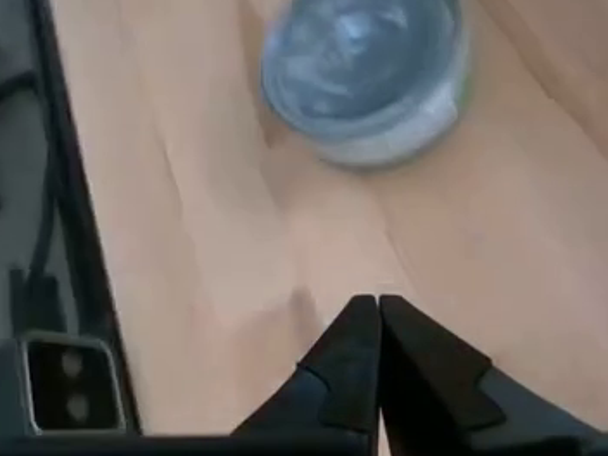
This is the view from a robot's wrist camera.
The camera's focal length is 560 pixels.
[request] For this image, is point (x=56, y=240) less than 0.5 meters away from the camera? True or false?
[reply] True.
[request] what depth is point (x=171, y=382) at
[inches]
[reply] 9.7 inches.
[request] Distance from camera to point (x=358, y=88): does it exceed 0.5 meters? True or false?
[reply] False.
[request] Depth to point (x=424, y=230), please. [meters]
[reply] 0.219 meters.
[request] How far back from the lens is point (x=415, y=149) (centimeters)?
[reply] 22.7 centimeters.
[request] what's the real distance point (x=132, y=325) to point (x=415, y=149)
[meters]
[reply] 0.153 meters.
